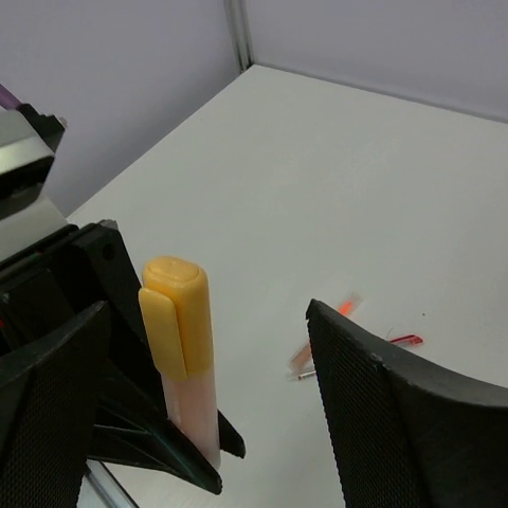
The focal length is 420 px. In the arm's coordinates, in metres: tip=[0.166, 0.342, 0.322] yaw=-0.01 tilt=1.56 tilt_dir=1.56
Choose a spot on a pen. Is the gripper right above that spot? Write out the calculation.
Pen: pixel (174, 293)
Spot straight below the gripper: (207, 312)
Gap right in the picture: about -0.005 m
Gap up in the picture: about -0.007 m (measured parallel to the ground, though from here the point appears above the landing spot)
Picture right, in the arm's axes = (cos(yaw), sin(yaw)) = (cos(-0.01), sin(-0.01)) = (1.000, -0.010)
Picture up, in the arm's axes = (-sin(yaw), cos(yaw)) = (0.010, 1.000)
Move = gap right * picture right + gap up * picture up = -0.005 * (1.000, -0.010) + (-0.007) * (0.010, 1.000) = (-0.005, -0.007) m
Target = tip + move = (0.166, 0.342) + (-0.005, -0.007) = (0.161, 0.335) m
Distance to move = sqrt((-0.005)^2 + (-0.007)^2) = 0.009 m
Lined up (within 0.02 m)? 0.009 < 0.02, so yes
